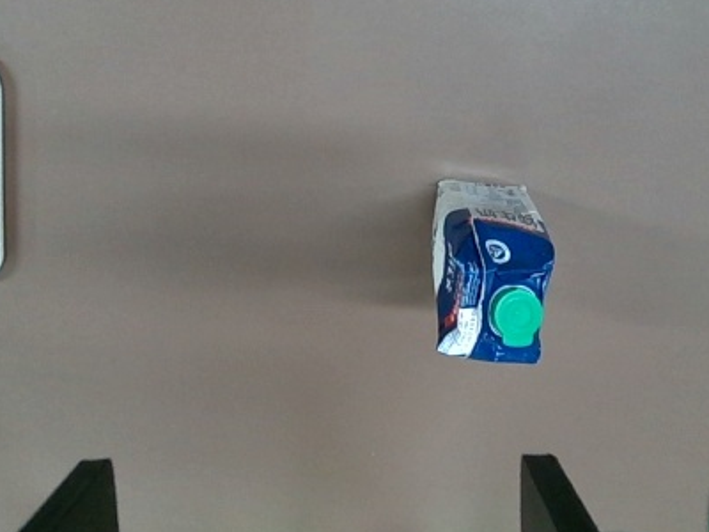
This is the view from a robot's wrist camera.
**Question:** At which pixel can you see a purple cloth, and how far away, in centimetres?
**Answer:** I can't find the purple cloth in this picture.

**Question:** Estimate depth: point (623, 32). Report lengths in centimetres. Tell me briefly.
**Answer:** 54.3 centimetres, roughly.

